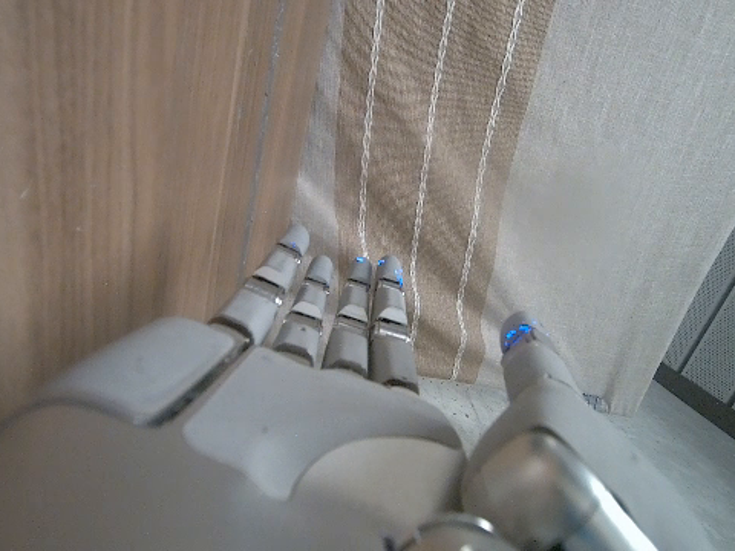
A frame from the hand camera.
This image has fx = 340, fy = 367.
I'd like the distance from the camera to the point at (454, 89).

Depth: 562 mm.

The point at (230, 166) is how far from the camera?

The point at (230, 166) sits about 278 mm away.

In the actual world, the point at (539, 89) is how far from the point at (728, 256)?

About 1131 mm.

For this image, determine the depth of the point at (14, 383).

Around 125 mm.

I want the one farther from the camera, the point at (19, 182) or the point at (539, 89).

The point at (539, 89) is further away.

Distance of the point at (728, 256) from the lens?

About 1132 mm.

